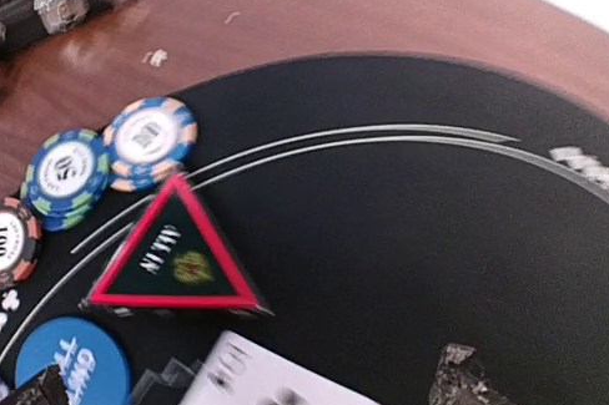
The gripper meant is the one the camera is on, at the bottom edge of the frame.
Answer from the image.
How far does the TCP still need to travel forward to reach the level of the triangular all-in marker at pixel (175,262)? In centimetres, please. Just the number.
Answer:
6.0
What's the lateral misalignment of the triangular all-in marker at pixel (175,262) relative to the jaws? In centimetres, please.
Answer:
left 2.6
